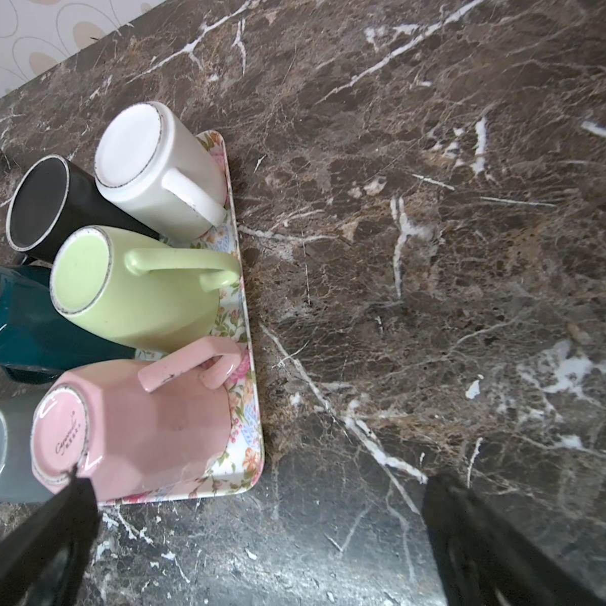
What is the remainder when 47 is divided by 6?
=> The remainder is 5.
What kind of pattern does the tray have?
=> The tray has a colourful floral pattern.
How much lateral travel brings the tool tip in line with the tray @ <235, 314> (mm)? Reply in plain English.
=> Maybe 23 mm left.
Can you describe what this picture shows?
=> Several mugs in different colours lie on a floral tray on a dark brown marbled surface, with the dark tips of a gripper at the bottom edge.
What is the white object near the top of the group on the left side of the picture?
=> A white mug
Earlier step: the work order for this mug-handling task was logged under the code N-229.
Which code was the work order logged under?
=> The work order was logged under the code N-229.
